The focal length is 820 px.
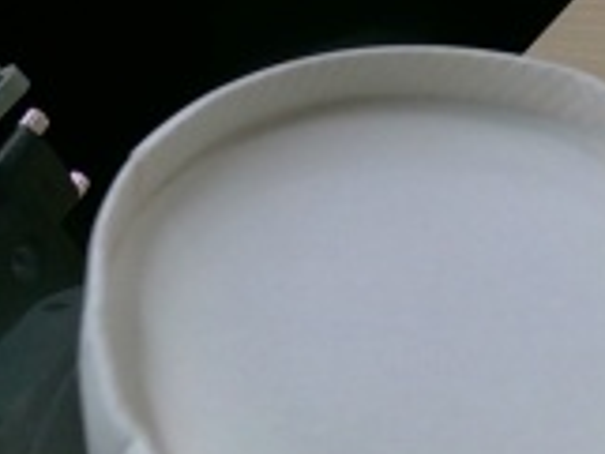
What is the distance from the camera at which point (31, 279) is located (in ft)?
0.560

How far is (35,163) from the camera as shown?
0.560ft

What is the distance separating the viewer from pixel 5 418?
0.071 metres

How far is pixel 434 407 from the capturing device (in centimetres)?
7.0

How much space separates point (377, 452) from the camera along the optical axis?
67 millimetres

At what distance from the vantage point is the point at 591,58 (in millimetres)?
439

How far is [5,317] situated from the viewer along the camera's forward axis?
0.546ft

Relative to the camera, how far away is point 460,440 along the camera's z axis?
67mm

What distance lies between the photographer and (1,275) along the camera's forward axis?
0.541 ft

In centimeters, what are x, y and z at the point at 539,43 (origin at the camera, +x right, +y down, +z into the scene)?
(14.3, -11.0, 49.9)
